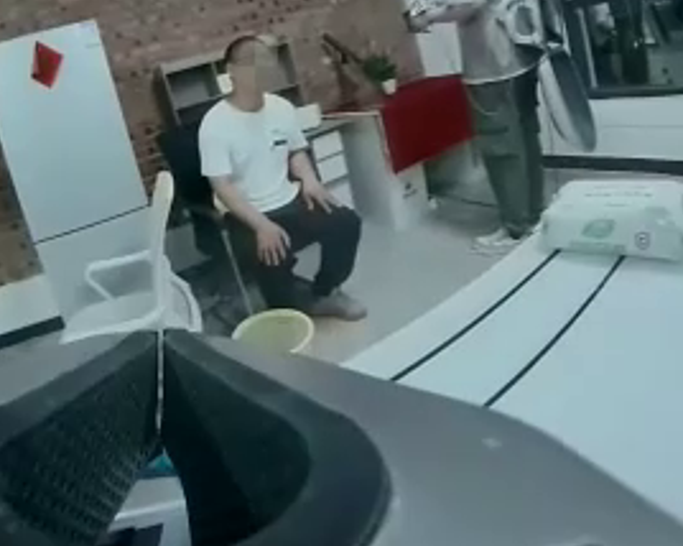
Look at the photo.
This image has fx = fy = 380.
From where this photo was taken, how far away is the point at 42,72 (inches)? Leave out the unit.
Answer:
39.3
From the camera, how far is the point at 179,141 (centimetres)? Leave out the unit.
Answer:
159.6
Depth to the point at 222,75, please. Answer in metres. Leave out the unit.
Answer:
1.959
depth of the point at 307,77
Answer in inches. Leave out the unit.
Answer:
95.7
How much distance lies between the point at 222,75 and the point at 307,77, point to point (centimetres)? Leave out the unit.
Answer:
67.6
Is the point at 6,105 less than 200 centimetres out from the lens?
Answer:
yes
